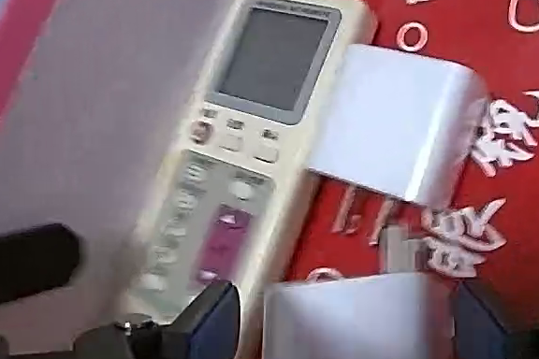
Asked to hand over the left-hand one of the two as seen in the picture, which would you give, the white charger or the white remote control?
a: the white charger
b: the white remote control
b
Would someone who claims the white charger lies left of the image centre be mistaken?
a: yes
b: no
a
